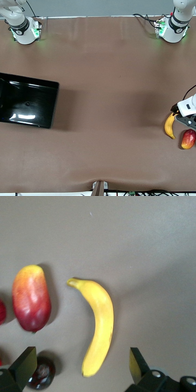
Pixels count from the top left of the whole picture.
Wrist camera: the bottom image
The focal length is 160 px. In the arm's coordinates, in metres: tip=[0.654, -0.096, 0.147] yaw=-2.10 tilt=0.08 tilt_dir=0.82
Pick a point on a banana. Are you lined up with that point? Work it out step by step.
Banana: at (99, 318)
Where the gripper would land: (94, 321)
Offset right in the picture ~ 0.013 m
Offset up in the picture ~ 0.013 m
Picture right, in the arm's axes = (cos(yaw), sin(yaw)) = (cos(-2.10), sin(-2.10)) = (-0.505, -0.863)
Picture up, in the arm's axes = (-sin(yaw), cos(yaw)) = (0.863, -0.505)
Move = offset right * picture right + offset up * picture up = 0.013 * (-0.505, -0.863) + 0.013 * (0.863, -0.505) = (0.005, -0.018) m
New position = tip + move = (0.654, -0.096) + (0.005, -0.018) = (0.659, -0.114) m
Distance to move = sqrt(0.005**2 + (-0.018)**2) = 0.019 m
Lined up (within 0.02 m)? 0.019 < 0.02, so yes
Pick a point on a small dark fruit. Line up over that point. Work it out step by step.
Small dark fruit: at (41, 372)
Where the gripper would land: (94, 321)
Offset right in the picture ~ -0.094 m
Offset up in the picture ~ -0.084 m
Picture right, in the arm's axes = (cos(yaw), sin(yaw)) = (cos(-2.10), sin(-2.10)) = (-0.505, -0.863)
Picture up, in the arm's axes = (-sin(yaw), cos(yaw)) = (0.863, -0.505)
Move = offset right * picture right + offset up * picture up = -0.094 * (-0.505, -0.863) + (-0.084) * (0.863, -0.505) = (-0.025, 0.124) m
New position = tip + move = (0.654, -0.096) + (-0.025, 0.124) = (0.629, 0.028) m
Distance to move = sqrt((-0.025)**2 + 0.124**2) = 0.126 m
Lined up to begin with (within 0.02 m)? 0.126 >= 0.02, so no
